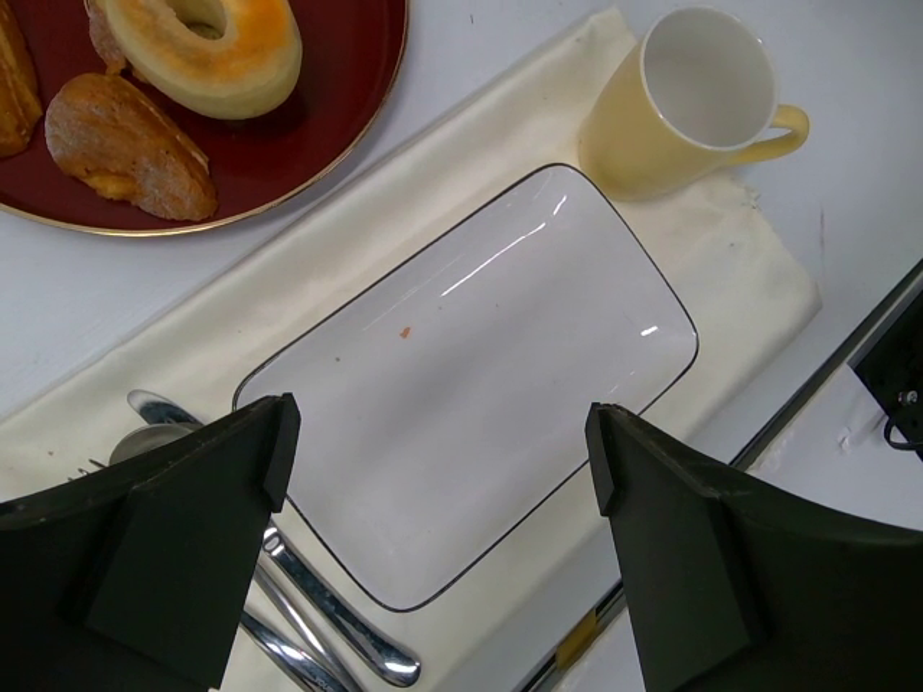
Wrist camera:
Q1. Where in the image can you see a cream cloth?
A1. 736,274

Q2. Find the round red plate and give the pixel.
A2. 346,87

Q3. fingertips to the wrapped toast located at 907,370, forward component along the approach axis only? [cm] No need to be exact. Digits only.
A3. not visible

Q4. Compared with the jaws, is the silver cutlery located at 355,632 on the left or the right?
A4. left

